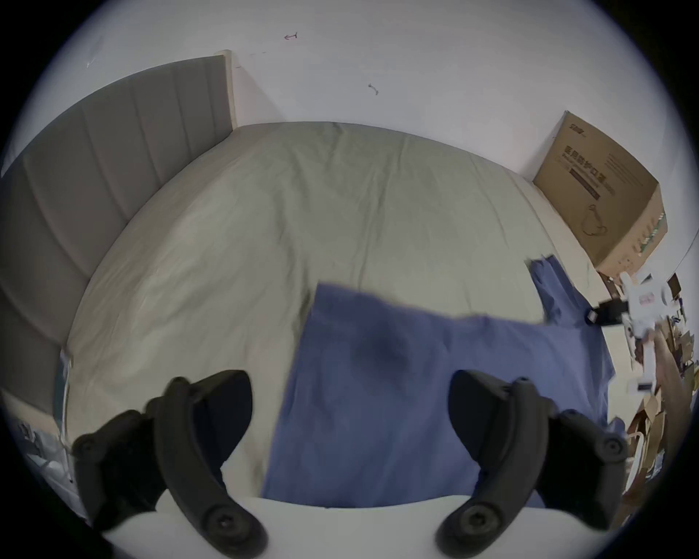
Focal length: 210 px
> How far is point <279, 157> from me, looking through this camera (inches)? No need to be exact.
17in
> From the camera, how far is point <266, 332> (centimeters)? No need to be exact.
20cm
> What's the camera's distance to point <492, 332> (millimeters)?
211mm
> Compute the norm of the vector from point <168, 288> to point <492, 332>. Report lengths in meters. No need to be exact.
0.42m
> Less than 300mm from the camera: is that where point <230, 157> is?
No
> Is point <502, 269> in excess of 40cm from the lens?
No
